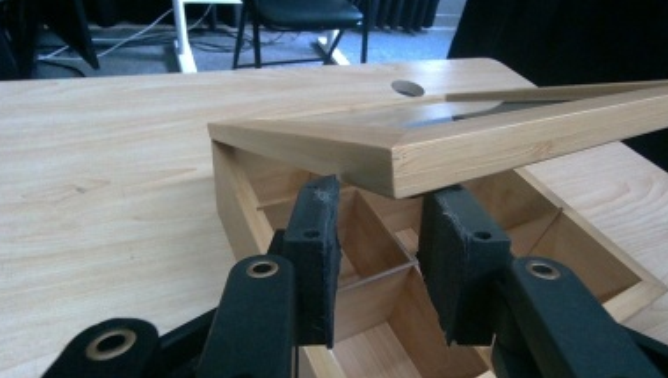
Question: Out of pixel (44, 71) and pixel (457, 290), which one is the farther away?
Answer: Pixel (44, 71).

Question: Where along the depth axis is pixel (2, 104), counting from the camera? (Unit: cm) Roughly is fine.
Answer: ~39 centimetres.

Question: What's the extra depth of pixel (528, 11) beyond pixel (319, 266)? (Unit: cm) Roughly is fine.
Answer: ~126 centimetres.

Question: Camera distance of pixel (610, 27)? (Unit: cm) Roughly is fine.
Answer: ~115 centimetres.

